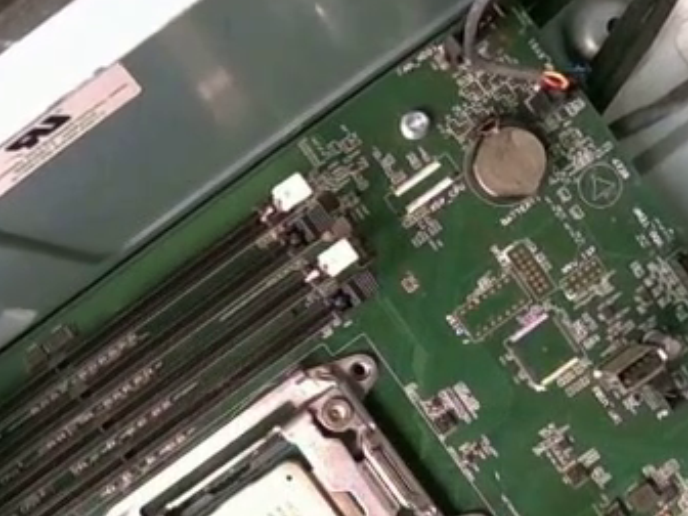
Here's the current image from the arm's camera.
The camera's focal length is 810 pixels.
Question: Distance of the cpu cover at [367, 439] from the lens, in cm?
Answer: 21.9 centimetres

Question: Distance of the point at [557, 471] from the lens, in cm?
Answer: 22.7 centimetres

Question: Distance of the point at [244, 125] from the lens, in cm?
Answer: 19.3 centimetres

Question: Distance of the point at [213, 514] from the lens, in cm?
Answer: 21.5 centimetres

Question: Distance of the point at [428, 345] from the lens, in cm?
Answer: 22.7 centimetres

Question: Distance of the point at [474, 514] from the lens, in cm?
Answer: 22.4 centimetres

